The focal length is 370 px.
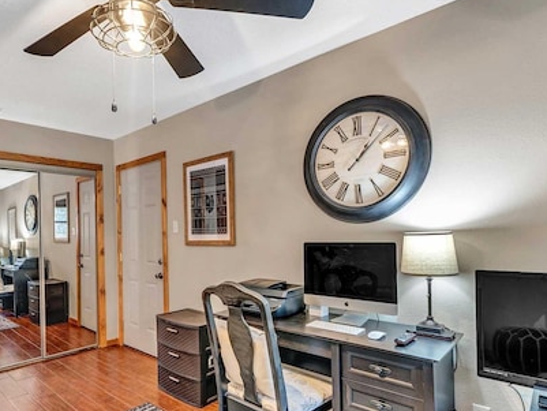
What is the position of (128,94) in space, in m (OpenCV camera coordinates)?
(-1.25, -0.94, 3.14)

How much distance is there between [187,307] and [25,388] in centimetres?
155

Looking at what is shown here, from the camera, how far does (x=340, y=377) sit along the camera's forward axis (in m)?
1.91

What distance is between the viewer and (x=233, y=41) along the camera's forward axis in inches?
96.9

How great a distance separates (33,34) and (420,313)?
2751 mm

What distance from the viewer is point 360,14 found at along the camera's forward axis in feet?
7.50

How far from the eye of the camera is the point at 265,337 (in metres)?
1.76

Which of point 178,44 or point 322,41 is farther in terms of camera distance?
point 322,41

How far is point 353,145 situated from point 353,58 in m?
0.55

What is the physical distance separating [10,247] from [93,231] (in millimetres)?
1151

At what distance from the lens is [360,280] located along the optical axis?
2.24 meters

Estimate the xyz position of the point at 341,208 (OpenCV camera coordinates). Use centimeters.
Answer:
(41, 3, 248)

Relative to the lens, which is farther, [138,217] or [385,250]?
[138,217]

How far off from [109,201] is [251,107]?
87.5 inches

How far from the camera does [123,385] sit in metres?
2.97

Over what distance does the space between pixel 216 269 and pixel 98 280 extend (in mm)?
1762

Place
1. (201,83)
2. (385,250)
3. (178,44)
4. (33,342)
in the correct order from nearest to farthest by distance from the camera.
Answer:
(178,44) → (385,250) → (201,83) → (33,342)

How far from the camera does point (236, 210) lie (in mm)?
3096

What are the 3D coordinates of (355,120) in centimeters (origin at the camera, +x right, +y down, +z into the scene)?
(48, -51, 248)

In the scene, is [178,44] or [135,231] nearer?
[178,44]

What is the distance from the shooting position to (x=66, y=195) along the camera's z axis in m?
4.18

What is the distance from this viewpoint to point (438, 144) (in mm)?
2226

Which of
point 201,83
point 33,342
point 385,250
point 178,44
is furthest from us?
point 33,342
